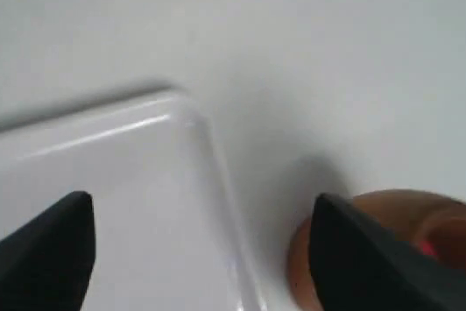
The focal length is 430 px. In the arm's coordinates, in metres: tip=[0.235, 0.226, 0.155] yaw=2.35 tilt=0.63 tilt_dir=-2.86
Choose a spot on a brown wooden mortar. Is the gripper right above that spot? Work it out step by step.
Brown wooden mortar: at (409, 211)
Where the gripper would land: (105, 222)
Error right in the image ≈ 0.148 m
Error up in the image ≈ 0.011 m
Image right, in the arm's axes = (cos(yaw), sin(yaw)) = (cos(2.35), sin(2.35)) = (-0.703, 0.711)
Image up, in the arm's axes = (-sin(yaw), cos(yaw)) = (-0.711, -0.703)
Move = error right × image right + error up × image up = 0.148 × (-0.703, 0.711) + 0.011 × (-0.711, -0.703) = (-0.112, 0.097) m
Target = tip + move = (0.235, 0.226) + (-0.112, 0.097) = (0.123, 0.323) m
Distance to move = √((-0.112)² + 0.097²) = 0.148 m
Lined up (within 0.02 m)? 0.148 ≥ 0.02, so no
